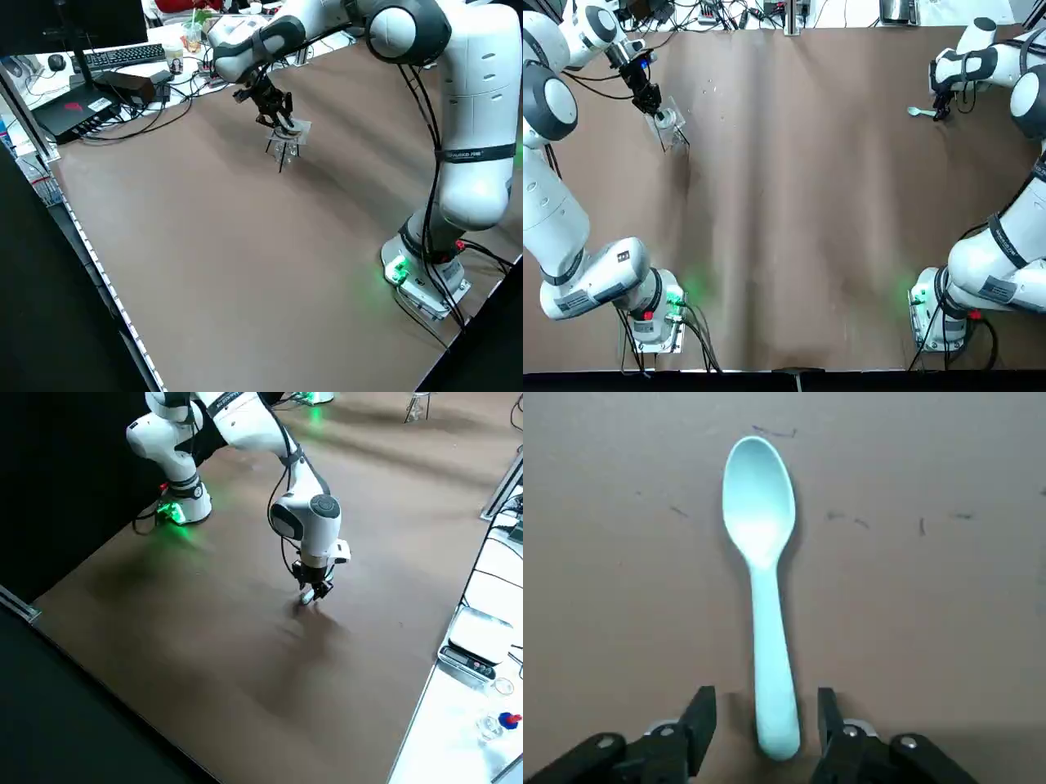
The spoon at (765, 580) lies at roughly 6 inches from the camera.
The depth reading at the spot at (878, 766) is 4 inches.
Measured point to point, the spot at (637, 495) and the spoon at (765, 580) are 3 inches apart.
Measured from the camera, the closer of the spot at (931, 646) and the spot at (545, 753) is the spot at (931, 646).
